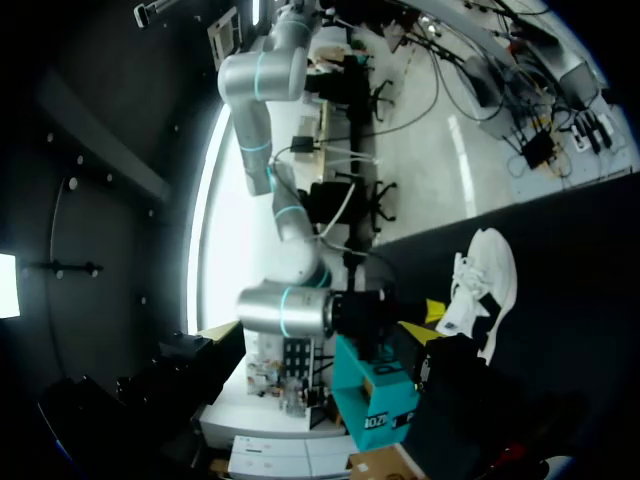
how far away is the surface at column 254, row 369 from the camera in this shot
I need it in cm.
292.4 cm
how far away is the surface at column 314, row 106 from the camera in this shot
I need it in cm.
352.9 cm
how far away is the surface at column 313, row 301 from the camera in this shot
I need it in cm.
34.3 cm
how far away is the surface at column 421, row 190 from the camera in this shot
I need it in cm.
170.9 cm
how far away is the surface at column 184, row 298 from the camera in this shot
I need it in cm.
236.8 cm
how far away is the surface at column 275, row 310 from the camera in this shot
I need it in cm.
35.1 cm
